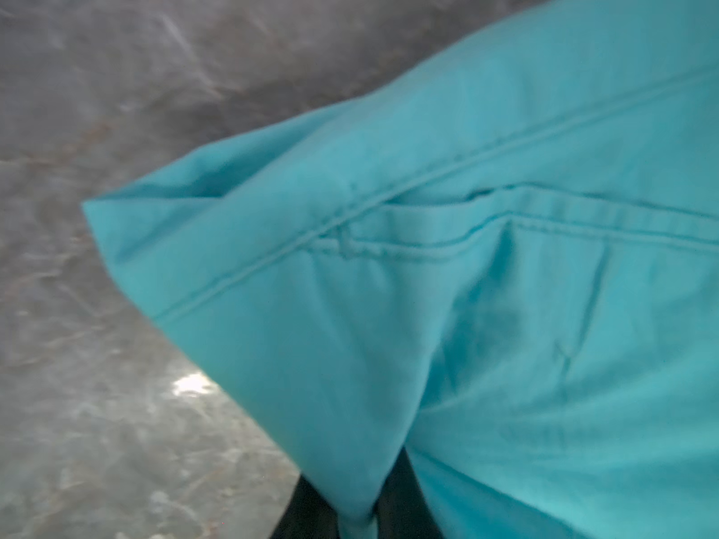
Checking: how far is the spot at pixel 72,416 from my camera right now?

96 mm

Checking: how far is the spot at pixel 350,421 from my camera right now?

80 mm

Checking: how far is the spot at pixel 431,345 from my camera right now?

90 mm

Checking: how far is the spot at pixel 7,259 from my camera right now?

82 mm

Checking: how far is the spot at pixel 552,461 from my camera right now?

103 mm

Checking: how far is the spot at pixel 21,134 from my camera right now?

75 mm

